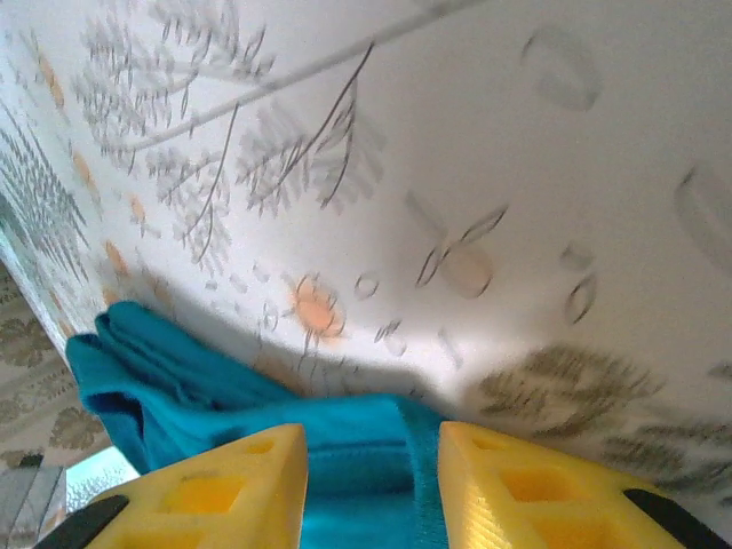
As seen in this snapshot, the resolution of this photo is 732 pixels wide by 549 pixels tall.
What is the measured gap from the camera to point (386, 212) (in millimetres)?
81

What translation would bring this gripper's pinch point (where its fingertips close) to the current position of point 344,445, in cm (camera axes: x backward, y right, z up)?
(-2.3, -0.8, -0.9)

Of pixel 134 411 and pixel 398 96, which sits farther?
pixel 134 411

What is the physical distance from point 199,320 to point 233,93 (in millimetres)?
100

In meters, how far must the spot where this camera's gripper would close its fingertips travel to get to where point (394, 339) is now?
0.02

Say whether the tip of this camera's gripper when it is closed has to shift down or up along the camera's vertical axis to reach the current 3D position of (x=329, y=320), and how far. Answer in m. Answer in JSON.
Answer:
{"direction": "up", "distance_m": 0.024}

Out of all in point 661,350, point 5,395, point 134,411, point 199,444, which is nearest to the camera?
point 661,350

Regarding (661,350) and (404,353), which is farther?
(404,353)

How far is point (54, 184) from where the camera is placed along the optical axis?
21.6cm

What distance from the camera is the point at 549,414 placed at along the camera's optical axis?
0.08 m

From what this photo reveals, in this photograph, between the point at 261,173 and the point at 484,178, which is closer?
the point at 484,178

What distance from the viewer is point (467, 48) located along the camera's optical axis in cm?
5.9

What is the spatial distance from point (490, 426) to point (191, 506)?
0.185 ft

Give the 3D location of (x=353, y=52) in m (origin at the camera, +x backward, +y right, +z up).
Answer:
(-0.070, -0.002, 0.035)

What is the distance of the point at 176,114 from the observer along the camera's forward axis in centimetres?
11.3

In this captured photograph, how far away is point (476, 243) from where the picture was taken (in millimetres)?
72

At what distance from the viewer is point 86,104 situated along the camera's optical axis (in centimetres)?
14.6

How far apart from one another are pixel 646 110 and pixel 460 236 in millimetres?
31

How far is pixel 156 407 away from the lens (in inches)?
6.39

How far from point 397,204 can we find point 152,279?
0.463ft

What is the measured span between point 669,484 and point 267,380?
0.374 feet

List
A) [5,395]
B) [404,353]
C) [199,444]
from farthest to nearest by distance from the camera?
[5,395], [199,444], [404,353]

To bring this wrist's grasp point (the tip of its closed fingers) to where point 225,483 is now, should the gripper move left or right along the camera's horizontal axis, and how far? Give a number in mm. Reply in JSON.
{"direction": "left", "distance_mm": 24}

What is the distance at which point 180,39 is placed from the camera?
9.8cm

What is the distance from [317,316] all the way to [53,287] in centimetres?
33.2

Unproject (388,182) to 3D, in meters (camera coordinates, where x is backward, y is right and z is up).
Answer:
(-0.078, 0.003, 0.016)

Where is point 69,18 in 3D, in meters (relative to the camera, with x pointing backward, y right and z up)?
(-0.127, -0.086, 0.073)
